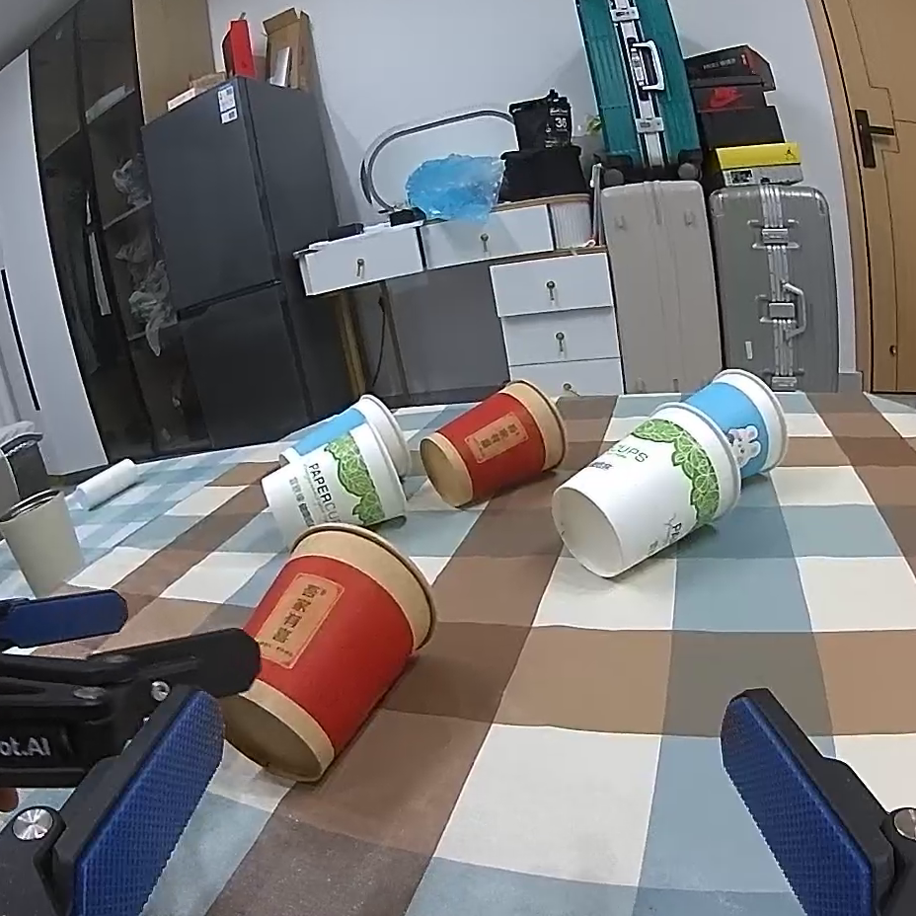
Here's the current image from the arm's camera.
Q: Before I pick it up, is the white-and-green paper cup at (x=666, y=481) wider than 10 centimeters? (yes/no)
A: No.
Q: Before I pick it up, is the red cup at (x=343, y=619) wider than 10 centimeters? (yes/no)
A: No.
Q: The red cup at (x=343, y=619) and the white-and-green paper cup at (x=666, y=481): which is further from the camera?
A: The white-and-green paper cup lies farther out.
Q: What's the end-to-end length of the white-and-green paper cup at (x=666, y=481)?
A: around 10 centimeters
